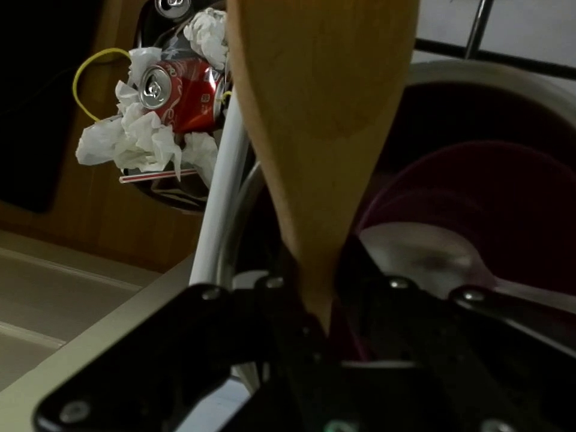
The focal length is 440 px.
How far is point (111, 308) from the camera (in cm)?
100.6
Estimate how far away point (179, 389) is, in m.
0.104
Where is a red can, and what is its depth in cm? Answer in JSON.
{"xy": [192, 92], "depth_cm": 57.2}
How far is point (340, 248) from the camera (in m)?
0.152
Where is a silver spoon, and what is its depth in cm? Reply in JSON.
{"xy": [426, 252], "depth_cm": 19.7}
